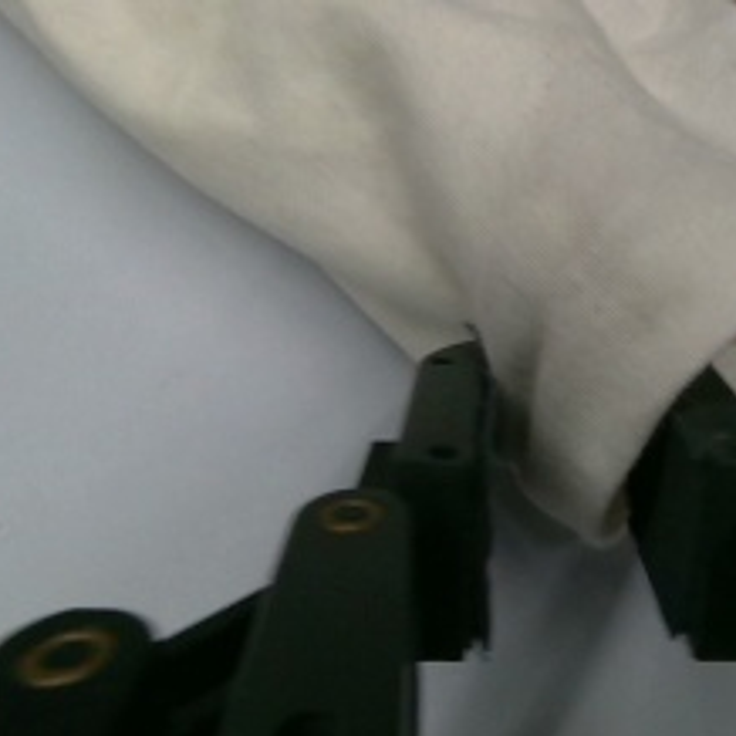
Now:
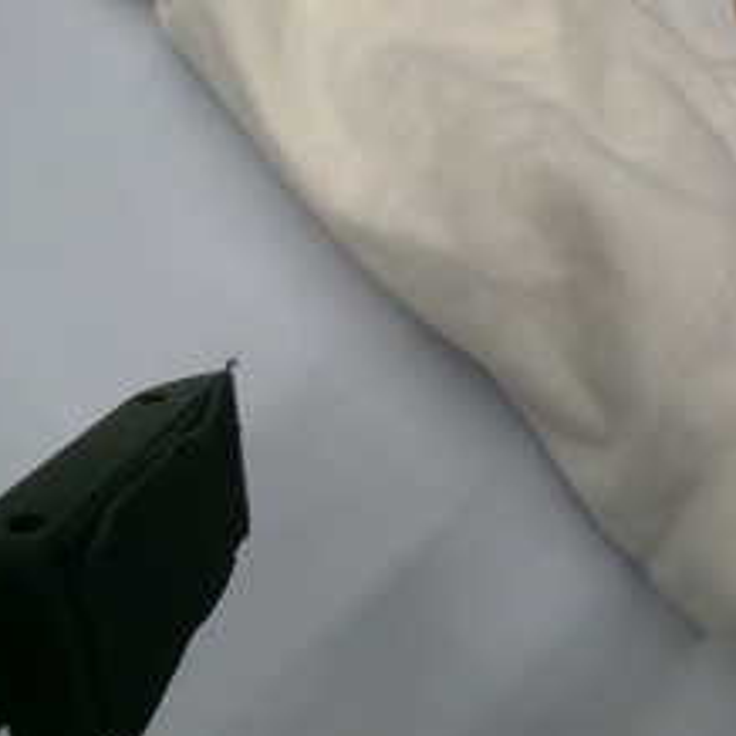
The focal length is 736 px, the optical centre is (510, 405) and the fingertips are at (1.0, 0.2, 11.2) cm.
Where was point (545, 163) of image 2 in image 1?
[334, 4]
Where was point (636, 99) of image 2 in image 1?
out of view
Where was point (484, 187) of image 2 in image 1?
[275, 47]
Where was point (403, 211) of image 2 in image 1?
[200, 96]
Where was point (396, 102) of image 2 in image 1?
out of view
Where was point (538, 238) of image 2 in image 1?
[344, 94]
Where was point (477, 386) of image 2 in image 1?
[311, 283]
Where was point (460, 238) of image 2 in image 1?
[262, 113]
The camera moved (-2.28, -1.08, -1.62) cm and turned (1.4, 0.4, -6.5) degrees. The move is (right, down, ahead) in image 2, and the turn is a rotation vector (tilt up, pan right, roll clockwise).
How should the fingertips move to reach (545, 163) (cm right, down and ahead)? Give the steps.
Same point in image 1: (334, 4)
Lens distortion: small
Without the rotation = (334, 4) rotated by (-1.4, -0.4, 6.5) degrees = (376, 9)
Disparity in x = 376 − 545 = -169 px
Pixels from centre = 376 − 510 = -134 px
Depth = (focal length × move right − pixels from centre × move ahead) ÷ disparity = (736 × (-2.28) − (-134) × (-1.62)) ÷ (-169) = (-1678.08 − 217.08) ÷ (-169) = -1895.16 ÷ (-169) = 11.2 cm
Right of the camera = (x − centre x) × depth ÷ focal length = (545 − 510) × 11.2 ÷ 736 = 0.5 cm
Down from the camera = (y − centre y) × depth ÷ focal length = (163 − 405) × 11.2 ÷ 736 = -3.7 cm
From the fingertips = (right, down, depth) − fingertips = (0.5, -3.7, 11.2) − (1.0, 0.2, 11.2) = (-0.5, -3.9, 0.0) cm
Between the fingers? no
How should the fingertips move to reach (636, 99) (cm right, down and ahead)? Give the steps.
Same point in image 1: out of view, so can't triangulate
Estimated depth ≈ 12.4 cm
Right of the camera = (x − centre x) × depth ÷ focal length = (636 − 510) × 12.4 ÷ 736 = 2.1 cm
Down from the camera = (y − centre y) × depth ÷ focal length = (99 − 405) × 12.4 ÷ 736 = -5.2 cm
From the fingertips = (right, down, depth) − fingertips = (2.1, -5.2, 12.4) − (1.0, 0.2, 11.2) = (1.1, -5.4, 1.2) cm
Between the fingers? no
